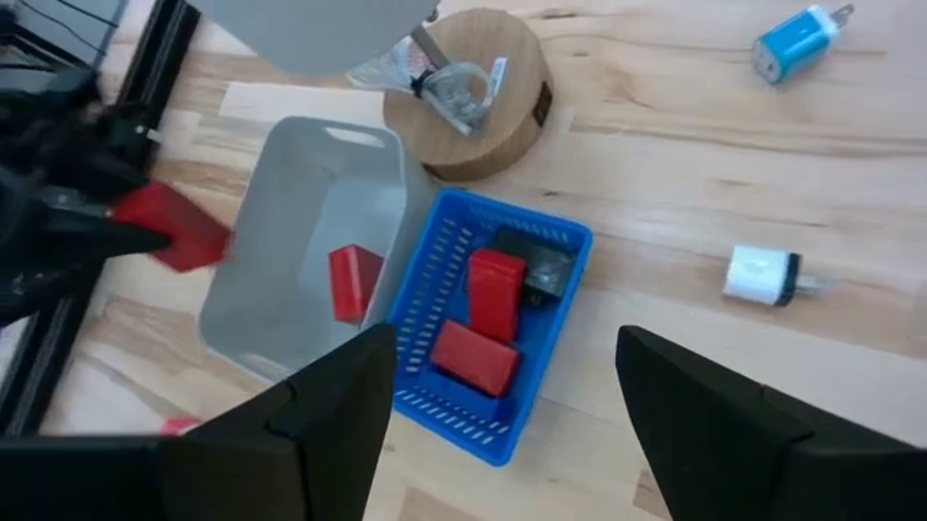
Prompt: Ignore everything else; how wide is the red block at column 481, row 361?
Response: Something like 34 millimetres.

Prompt: What's the distance to the small blue plug-in charger block at column 790, row 48 from the camera position?
Response: I'd estimate 288 millimetres.

Prompt: Could you tell me how long the red block at column 481, row 361 is in the real world?
Response: Somewhere around 61 millimetres.

